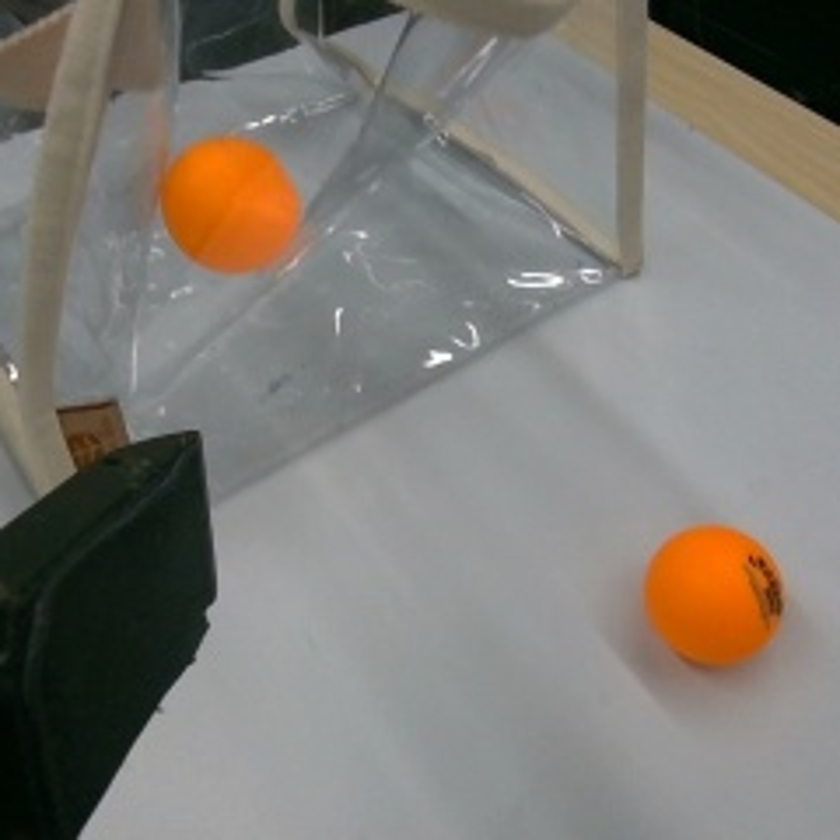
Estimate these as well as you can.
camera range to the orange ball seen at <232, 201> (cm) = 21.4
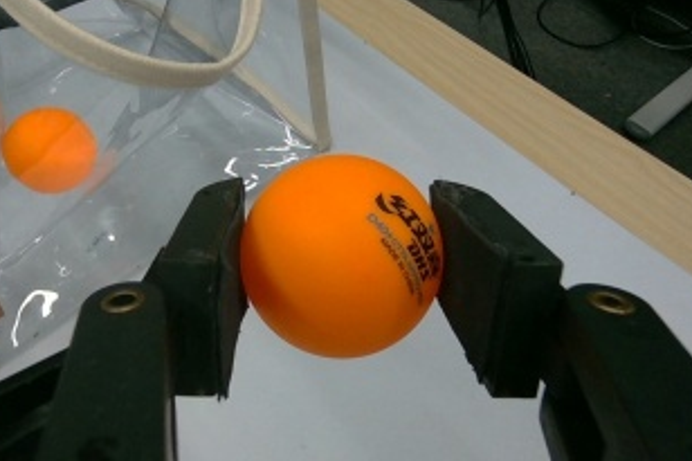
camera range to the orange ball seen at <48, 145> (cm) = 21.3
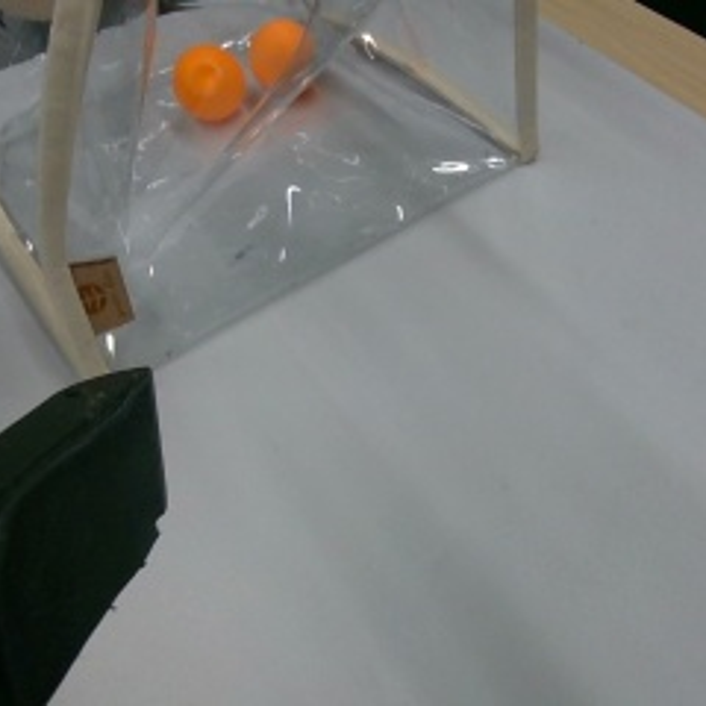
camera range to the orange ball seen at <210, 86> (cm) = 37.7
